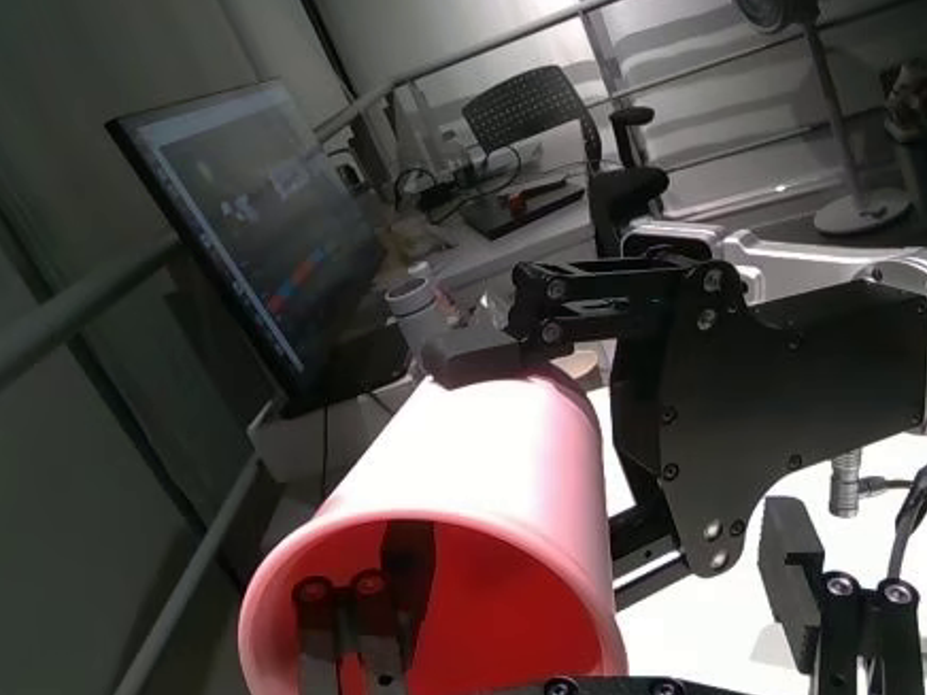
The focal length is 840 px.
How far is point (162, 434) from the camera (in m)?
1.36
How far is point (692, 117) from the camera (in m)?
3.26
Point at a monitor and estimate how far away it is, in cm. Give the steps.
Position in the image: (232, 166)
Endpoints: (192, 101), (341, 329)
Size in the image = √((341 - 192)² + (329 - 101)²) = 272 px
Real size ≈ 35.8 cm
Depth = focal length · real size / size in the image = 840 · 35.8 / 272 = 110.6 cm
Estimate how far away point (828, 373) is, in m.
0.24
